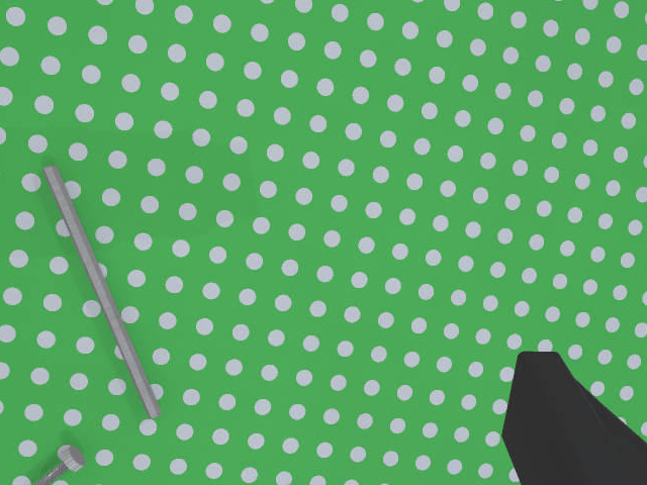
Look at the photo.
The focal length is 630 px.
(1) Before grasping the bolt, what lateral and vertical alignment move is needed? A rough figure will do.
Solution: 0.06 m left / 0.07 m down
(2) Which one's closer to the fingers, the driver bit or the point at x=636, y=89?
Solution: the driver bit
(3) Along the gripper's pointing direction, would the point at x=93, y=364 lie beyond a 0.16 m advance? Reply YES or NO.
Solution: NO
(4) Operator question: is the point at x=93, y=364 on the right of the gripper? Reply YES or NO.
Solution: NO
